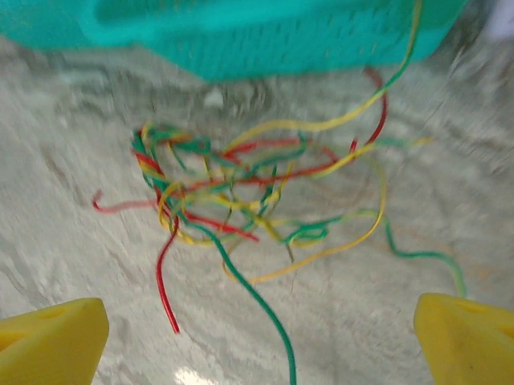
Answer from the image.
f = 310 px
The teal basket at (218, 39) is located 0.18 m from the end effector's fingertips.
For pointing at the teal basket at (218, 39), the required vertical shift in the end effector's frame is up.
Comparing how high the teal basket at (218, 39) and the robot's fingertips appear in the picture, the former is higher.
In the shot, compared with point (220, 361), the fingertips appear higher.
